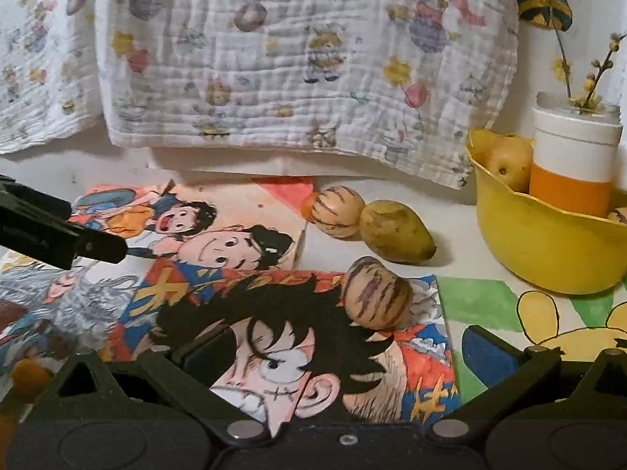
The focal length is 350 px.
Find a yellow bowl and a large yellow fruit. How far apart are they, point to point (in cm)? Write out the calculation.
Yellow bowl: pixel (562, 251), depth ≈ 23.5 cm
Large yellow fruit: pixel (392, 230), depth ≈ 29.8 cm
Offset in the image plane ≈ 12.8 cm
Depth offset = 29.8 - 23.5 = 6.3 cm
Straight-line distance = sqrt(offset in the image plane^2 + depth offset^2) = sqrt(12.8^2 + 6.3^2) = 14.3 cm
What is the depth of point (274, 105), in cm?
35.1
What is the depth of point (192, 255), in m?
0.330
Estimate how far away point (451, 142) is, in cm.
35.4
